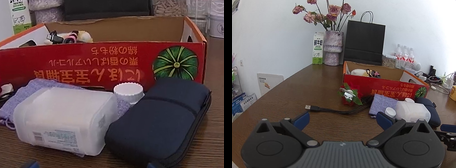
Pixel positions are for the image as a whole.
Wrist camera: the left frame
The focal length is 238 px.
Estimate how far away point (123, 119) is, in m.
0.217
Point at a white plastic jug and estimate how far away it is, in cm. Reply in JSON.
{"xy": [63, 120], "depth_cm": 20.3}
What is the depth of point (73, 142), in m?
0.197
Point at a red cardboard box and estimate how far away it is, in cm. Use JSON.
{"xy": [93, 65], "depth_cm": 31.3}
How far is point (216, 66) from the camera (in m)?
0.381
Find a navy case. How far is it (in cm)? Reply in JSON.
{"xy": [160, 123], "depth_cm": 20.3}
